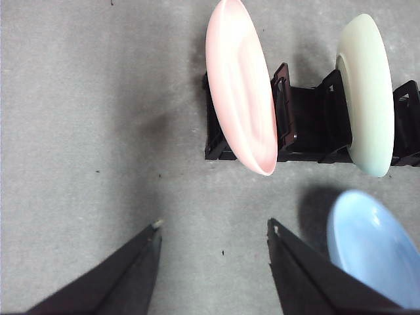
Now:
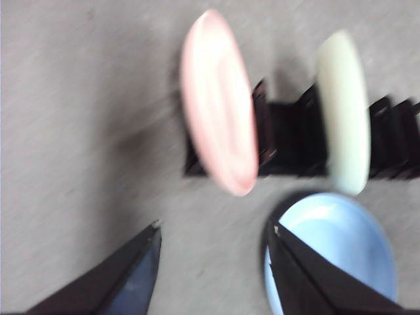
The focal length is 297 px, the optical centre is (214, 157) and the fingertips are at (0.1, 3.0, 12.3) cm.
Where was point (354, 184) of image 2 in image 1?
[377, 168]
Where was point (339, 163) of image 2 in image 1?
[363, 145]
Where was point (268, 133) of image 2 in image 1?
[290, 117]
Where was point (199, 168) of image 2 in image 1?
[220, 151]
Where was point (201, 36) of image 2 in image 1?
[223, 21]
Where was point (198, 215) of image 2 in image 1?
[220, 197]
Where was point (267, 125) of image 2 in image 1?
[288, 109]
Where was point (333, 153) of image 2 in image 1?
[357, 136]
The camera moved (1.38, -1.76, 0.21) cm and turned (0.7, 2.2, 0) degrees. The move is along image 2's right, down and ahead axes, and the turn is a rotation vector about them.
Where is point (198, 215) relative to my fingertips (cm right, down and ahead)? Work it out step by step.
Match in image 1: (220, 197)
Lens distortion: small
Corrected for the turn = (220, 197) rotated by (-0.7, -2.2, 0) degrees = (209, 201)
Parallax in y = 201 - 215 = -14 px
Pixels from centre = 201 - 157 = 44 px
Depth = (focal length × move down - pixels from centre × move ahead) / parallax = (297 × (-1.76) - 44 × 0.21) / (-14) = (-522.72 - 9.24) / (-14) = -531.96 / (-14) = 38.0 cm
Right of the camera = (x - centre x) × depth / focal length = (198 - 214) × 38.0 / 297 = -2.0 cm
Down from the camera = (y - centre y) × depth / focal length = (215 - 157) × 38.0 / 297 = 7.4 cm
From the fingertips = (right, down, depth) - fingertips = (-2.0, 7.4, 38.0) - (0.1, 3.0, 12.3) = (-2.1, 4.4, 25.7) cm
Between the fingers? no
